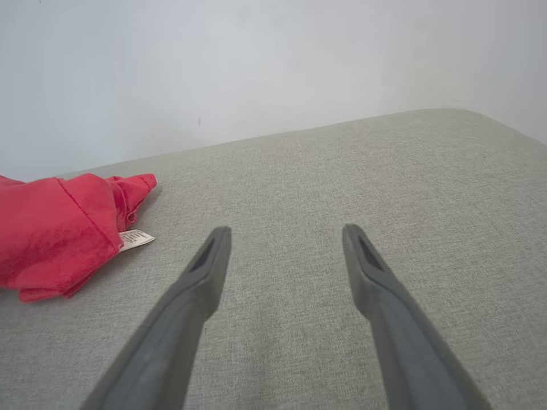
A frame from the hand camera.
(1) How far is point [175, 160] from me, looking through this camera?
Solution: 0.409 meters
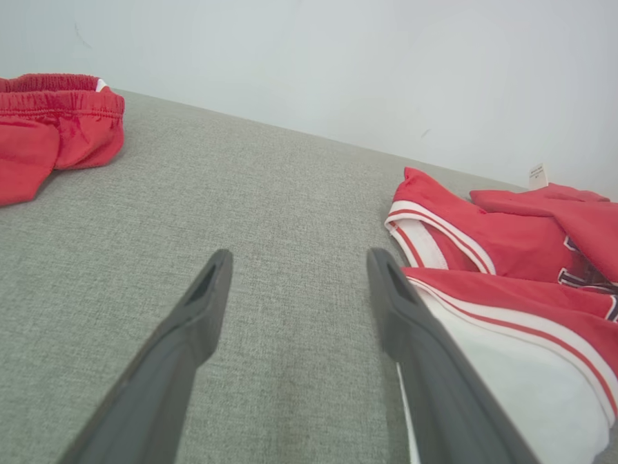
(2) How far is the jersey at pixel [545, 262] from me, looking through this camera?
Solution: 0.254 meters
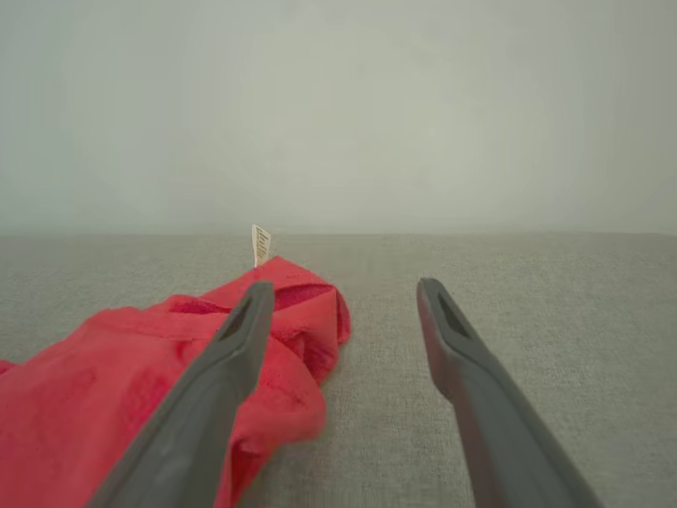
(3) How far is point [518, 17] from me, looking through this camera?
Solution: 0.358 meters
